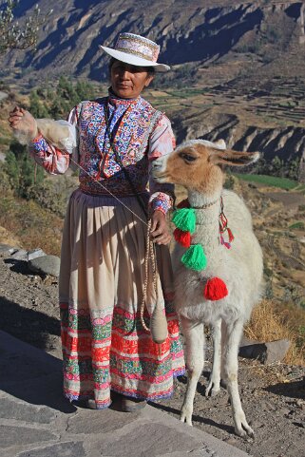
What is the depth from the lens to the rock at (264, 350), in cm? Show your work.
Edge pixels: (239, 351), (288, 351)
True size across the line of sight ≈ 37.1 cm
Size in pixels = 288 - 239 = 49 px
Focal length ≈ 610 px
Distance = focal length * true size / size in pixels = 610 * 37.1 / 49 = 461.9 cm
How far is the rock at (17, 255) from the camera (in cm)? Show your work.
Edge pixels: (10, 255), (27, 257)
True size across the line of sight ≈ 19.2 cm
Size in pixels = sqrt((27 - 10)^2 + (257 - 255)^2) = 17 px
Distance = focal length * true size / size in pixels = 610 * 19.2 / 17 = 688.9 cm
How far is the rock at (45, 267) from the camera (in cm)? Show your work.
Edge pixels: (28, 260), (59, 268)
True size across the line of sight ≈ 31.5 cm
Size in pixels = sqrt((59 - 28)^2 + (268 - 260)^2) = 32 px
Distance = focal length * true size / size in pixels = 610 * 31.5 / 32 = 600.5 cm
